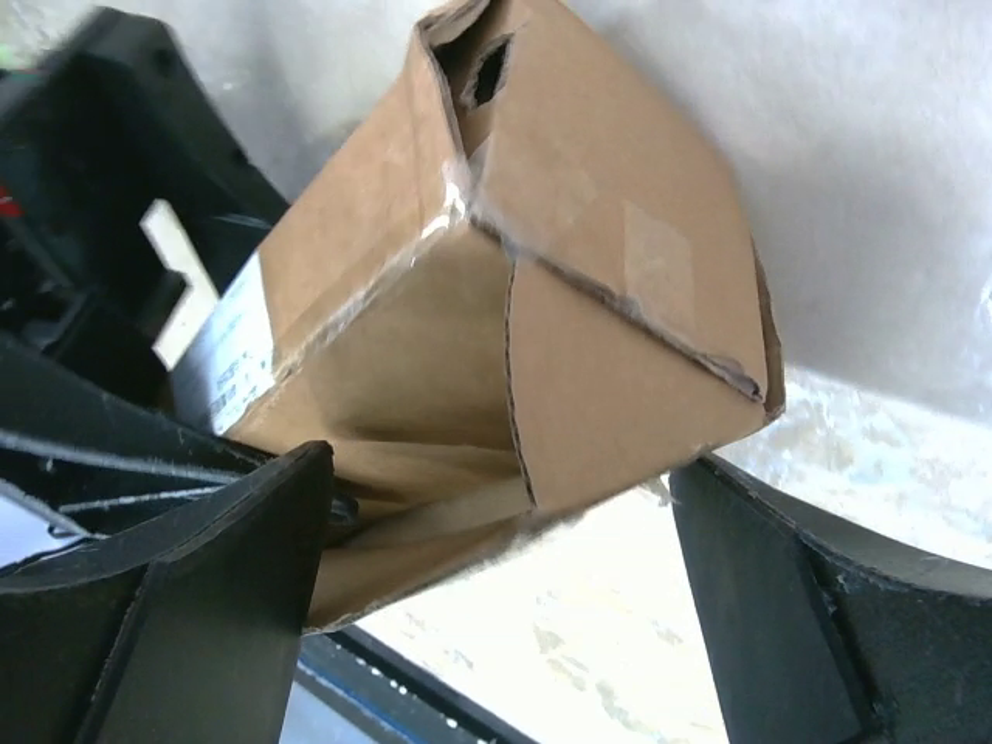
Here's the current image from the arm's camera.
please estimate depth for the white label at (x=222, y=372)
0.154 m

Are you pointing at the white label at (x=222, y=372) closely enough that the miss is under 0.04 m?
no

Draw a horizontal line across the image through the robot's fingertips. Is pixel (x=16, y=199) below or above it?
above

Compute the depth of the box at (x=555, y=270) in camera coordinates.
0.098 m

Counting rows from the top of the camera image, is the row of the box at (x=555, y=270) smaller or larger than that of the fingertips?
smaller

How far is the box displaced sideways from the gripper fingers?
right 0.009 m

